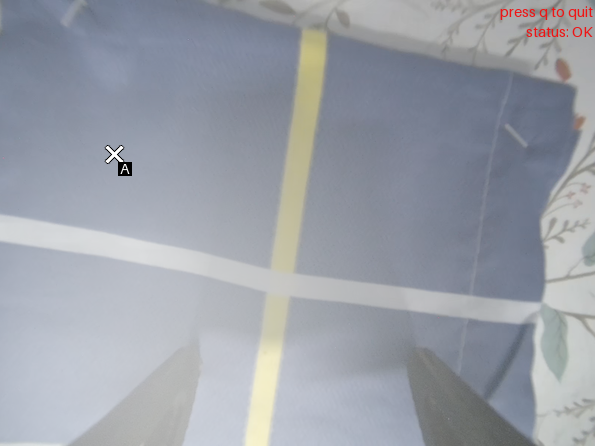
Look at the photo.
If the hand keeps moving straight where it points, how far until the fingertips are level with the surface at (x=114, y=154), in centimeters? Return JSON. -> {"answer_cm": 2.3}
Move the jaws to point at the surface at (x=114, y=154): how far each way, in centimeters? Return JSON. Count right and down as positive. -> {"right_cm": -6.7, "down_cm": -6.8}
